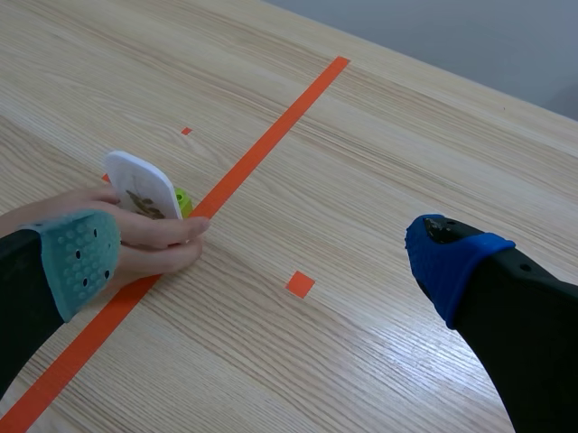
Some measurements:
1. What's the depth of point (x=39, y=46) in this frame in m? A rough figure will do.
0.45 m
2. Given point (x=268, y=93) and point (x=102, y=176), return the one closer to the camera.
point (x=102, y=176)
3. Now determine: point (x=266, y=104) or point (x=508, y=217), which is farther from the camera?
point (x=266, y=104)
4. Give me the depth of point (x=134, y=199). (Unit: m) A rough figure will do.
0.30 m
5. Can you estimate how far point (x=153, y=221) is from point (x=39, y=46) in m? A rough figure will do.
0.37 m
6. In this photo, does point (x=153, y=221) lie less than 0.4 m from the point the shot was taken from? Write 1 for yes and 0 for no.
1
